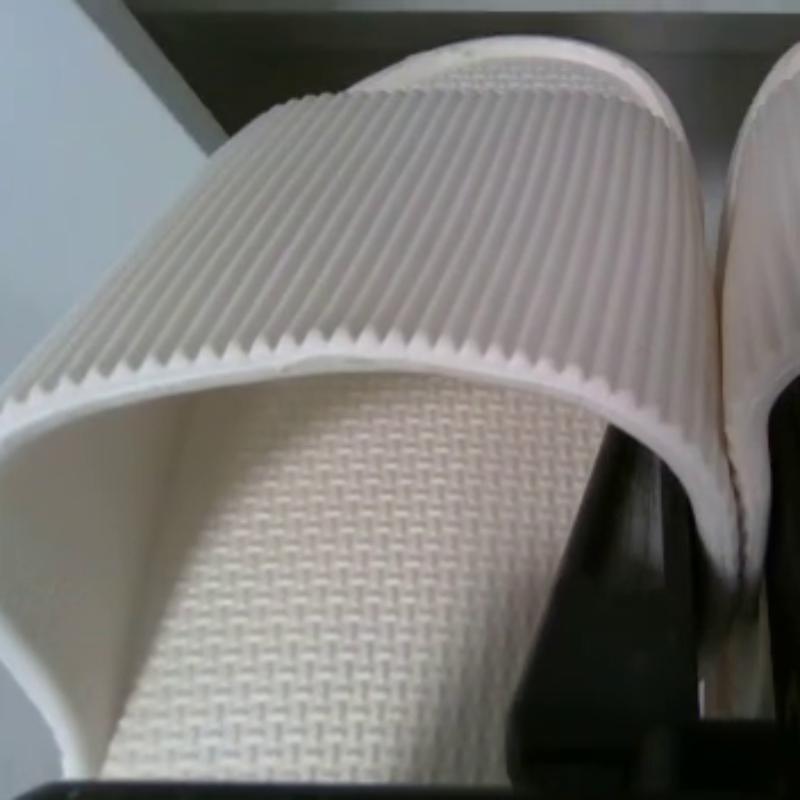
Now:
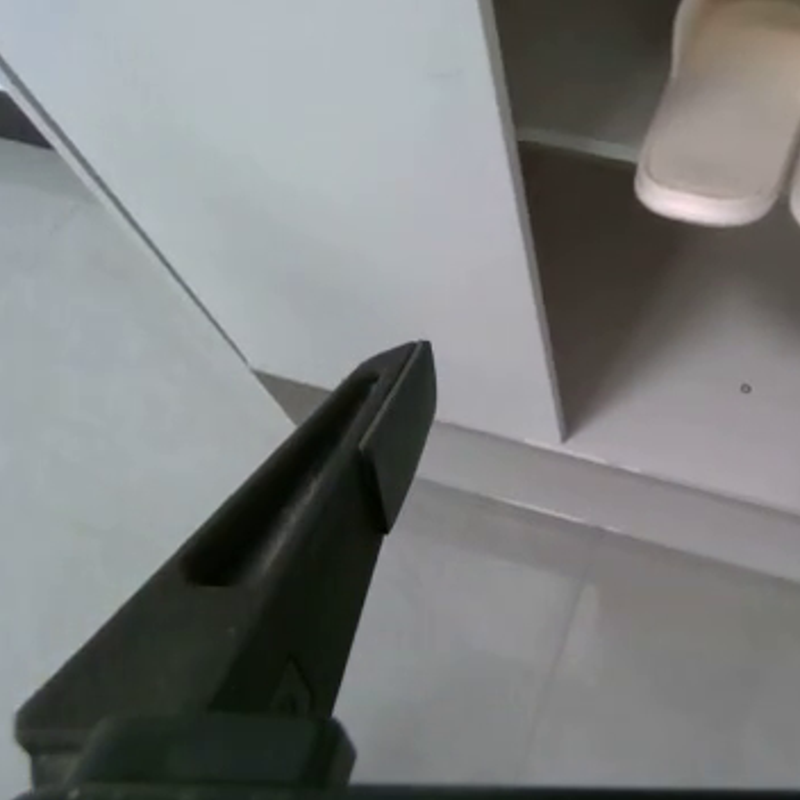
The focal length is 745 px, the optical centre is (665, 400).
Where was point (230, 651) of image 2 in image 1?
on the gripper
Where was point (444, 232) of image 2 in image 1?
[91, 233]
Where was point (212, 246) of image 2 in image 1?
out of view
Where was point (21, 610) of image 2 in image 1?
out of view
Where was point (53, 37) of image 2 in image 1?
out of view
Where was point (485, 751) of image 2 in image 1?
out of view
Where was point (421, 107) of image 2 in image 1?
out of view
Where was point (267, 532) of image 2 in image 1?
on the gripper
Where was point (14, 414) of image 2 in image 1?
out of view
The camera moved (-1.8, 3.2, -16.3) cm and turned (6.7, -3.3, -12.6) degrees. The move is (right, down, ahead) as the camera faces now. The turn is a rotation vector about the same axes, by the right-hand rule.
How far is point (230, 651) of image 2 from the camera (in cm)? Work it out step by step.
Same point in image 1: it moves with the camera, so can't triangulate
Estimated depth ≈ 7.0 cm
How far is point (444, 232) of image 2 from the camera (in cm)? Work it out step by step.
Same point in image 1: (91, 233)
Lens distortion: small
Corrected for the turn = (91, 233) rotated by (-6.7, 3.3, 12.6) degrees = (207, 219)
Parallax in x = 207 - 444 = -237 px
Pixels from centre = 207 - 665 = -458 px
Depth = (focal length * move right - pixels from centre * move ahead) / parallax = (745 * (-1.8) - (-458) * (-16.3)) / (-237) = (-1341 - 7465.4) / (-237) = -8806.4 / (-237) = 37.2 cm
